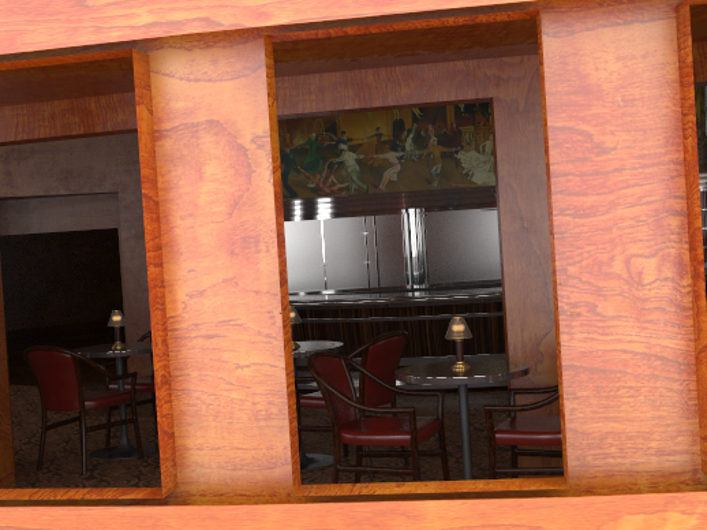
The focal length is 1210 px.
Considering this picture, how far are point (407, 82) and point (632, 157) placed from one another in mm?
2628

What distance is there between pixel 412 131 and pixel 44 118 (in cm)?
943

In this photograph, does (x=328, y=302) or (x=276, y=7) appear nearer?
(x=276, y=7)

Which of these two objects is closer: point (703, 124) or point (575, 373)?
point (575, 373)

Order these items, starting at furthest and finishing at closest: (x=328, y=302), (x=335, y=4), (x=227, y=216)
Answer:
(x=328, y=302) → (x=227, y=216) → (x=335, y=4)

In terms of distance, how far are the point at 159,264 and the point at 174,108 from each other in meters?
0.51

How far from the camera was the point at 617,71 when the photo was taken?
3.81 meters

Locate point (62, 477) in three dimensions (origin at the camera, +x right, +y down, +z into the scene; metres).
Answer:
(-1.81, 1.32, 7.40)

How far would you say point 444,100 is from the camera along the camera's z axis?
6.29m

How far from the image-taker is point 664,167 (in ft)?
12.5

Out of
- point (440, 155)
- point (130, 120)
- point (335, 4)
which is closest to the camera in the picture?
point (335, 4)

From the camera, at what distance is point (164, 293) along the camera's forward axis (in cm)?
397

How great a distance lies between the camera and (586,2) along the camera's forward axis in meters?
3.81

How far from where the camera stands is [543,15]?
3.81 m

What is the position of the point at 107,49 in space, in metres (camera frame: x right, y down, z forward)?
(-0.82, -0.72, 3.97)

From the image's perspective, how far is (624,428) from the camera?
385 cm

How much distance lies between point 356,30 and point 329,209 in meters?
11.9

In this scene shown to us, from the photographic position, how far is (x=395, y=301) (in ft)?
42.0

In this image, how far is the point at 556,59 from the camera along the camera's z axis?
3817 millimetres

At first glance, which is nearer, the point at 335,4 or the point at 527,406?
the point at 335,4

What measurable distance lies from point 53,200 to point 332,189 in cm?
362

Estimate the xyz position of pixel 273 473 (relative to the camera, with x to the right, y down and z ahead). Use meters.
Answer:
(-0.26, 0.68, 3.95)

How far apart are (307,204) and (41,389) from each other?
8.27 metres
